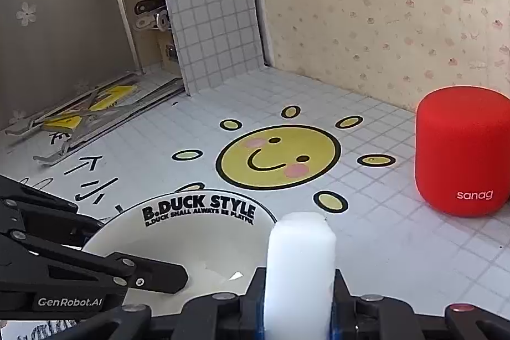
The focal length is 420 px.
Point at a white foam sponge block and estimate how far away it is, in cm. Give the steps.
Pixel: (300, 264)
Endpoints: (264, 300), (331, 304)
Span in pixels = √((331 - 264)² + (304 - 300)²) = 67 px
Actual span ≈ 1.7 cm
Depth = focal length · actual span / span in pixels = 420 · 1.7 / 67 = 10.7 cm
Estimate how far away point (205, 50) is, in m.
0.560
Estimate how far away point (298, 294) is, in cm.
10.3
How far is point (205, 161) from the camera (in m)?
0.407
